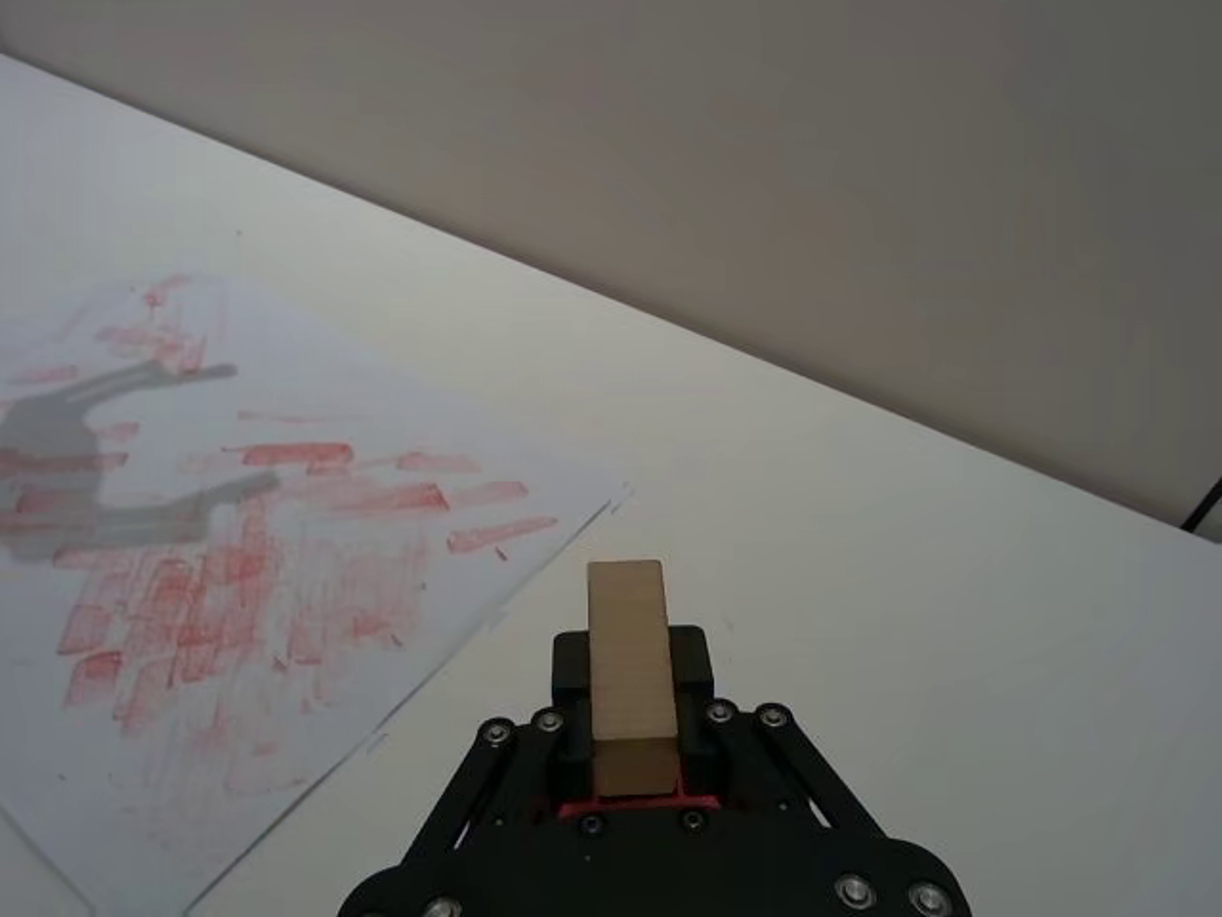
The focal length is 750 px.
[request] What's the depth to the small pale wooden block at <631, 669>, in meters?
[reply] Around 0.152 meters.
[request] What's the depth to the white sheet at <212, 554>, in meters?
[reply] Around 0.254 meters.
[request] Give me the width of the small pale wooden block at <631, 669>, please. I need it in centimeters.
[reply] It measures about 1.7 centimeters.
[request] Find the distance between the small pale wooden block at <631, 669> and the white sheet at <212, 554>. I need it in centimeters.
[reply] Roughly 17.3 centimeters in a straight line.
